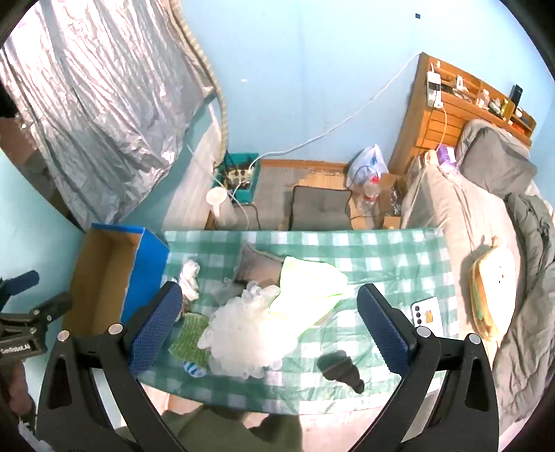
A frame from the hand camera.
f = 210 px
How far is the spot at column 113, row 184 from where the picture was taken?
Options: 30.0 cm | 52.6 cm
52.6 cm
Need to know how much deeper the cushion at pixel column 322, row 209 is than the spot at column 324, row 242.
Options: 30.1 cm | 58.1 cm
58.1 cm
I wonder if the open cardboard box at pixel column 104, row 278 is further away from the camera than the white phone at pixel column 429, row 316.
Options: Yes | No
Yes
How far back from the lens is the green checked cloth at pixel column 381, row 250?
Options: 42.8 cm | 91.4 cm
42.8 cm
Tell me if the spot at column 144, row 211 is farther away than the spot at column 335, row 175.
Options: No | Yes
No
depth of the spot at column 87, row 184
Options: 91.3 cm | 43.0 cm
43.0 cm
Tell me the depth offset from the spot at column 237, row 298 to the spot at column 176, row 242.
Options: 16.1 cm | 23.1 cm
16.1 cm
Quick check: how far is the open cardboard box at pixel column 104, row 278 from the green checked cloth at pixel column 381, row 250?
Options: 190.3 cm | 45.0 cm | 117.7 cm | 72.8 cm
72.8 cm
